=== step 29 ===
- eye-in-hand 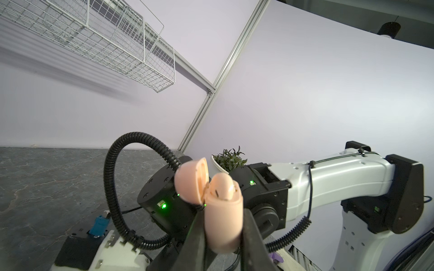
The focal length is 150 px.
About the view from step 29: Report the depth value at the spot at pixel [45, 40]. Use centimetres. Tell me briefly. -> Around 33.0 cm.
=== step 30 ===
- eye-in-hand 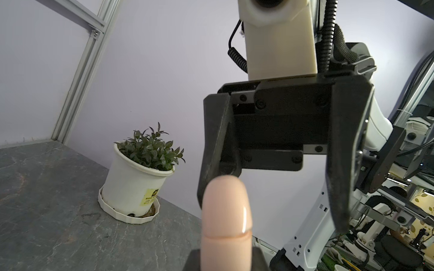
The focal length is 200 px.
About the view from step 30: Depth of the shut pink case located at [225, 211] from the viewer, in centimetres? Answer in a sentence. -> The shut pink case located at [225, 211] sits about 7.4 cm away.
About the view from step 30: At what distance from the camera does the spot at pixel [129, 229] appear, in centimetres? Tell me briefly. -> Estimated at 48.0 cm.
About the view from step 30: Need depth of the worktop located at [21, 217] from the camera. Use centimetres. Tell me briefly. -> Estimated at 37.4 cm.
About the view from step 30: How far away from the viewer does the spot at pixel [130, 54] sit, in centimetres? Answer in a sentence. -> Its depth is about 71.2 cm.
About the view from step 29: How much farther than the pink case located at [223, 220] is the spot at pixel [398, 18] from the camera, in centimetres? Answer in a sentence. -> It's 178.4 cm deeper.
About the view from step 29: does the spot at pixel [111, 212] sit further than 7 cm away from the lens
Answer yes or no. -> Yes
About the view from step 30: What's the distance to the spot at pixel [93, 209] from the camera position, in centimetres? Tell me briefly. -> 48.2 cm from the camera.
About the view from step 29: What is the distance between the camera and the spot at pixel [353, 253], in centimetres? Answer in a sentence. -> I'd estimate 29.6 cm.
